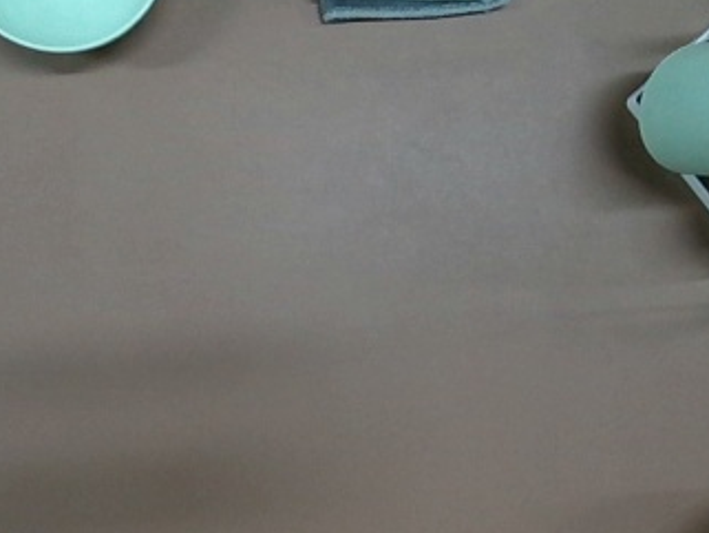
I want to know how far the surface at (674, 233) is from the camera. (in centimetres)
Around 60.2 cm.
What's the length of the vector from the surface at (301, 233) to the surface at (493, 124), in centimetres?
Around 14.8 cm.
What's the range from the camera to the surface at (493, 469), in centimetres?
Around 59.7 cm.
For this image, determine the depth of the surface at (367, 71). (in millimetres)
Around 584 mm.
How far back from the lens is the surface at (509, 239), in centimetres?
Around 59.4 cm.
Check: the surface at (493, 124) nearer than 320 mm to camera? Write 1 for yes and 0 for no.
0
